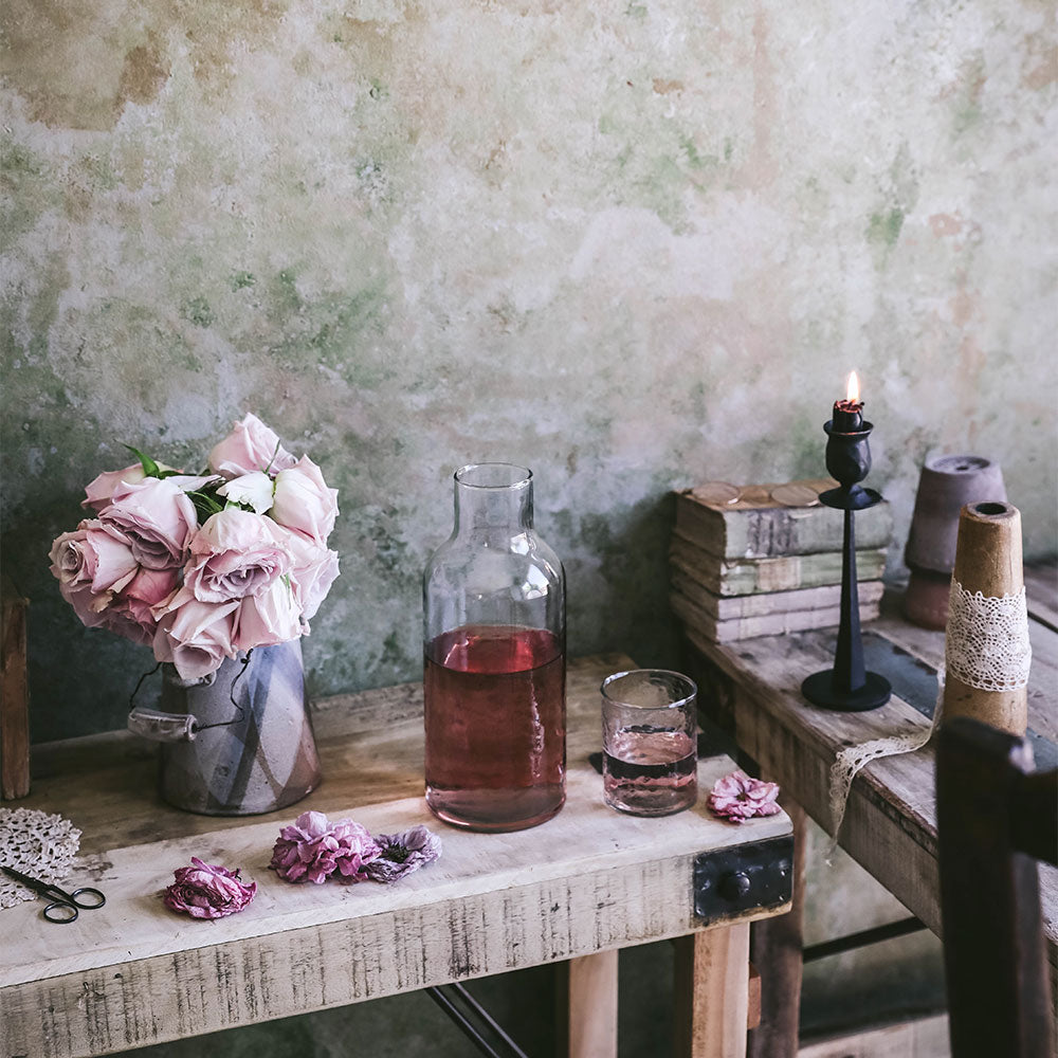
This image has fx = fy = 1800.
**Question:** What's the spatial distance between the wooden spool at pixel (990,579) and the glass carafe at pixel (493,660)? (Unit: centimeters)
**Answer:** 38.7 cm.

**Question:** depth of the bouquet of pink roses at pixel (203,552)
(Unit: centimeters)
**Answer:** 131.8 cm.

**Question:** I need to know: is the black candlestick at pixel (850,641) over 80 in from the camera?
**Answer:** No.

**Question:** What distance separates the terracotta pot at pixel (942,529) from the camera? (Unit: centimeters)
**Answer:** 162.7 cm.

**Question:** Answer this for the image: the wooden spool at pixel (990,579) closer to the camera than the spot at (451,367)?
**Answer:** Yes.

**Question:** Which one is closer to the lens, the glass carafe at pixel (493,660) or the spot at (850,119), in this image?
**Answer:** The glass carafe at pixel (493,660).

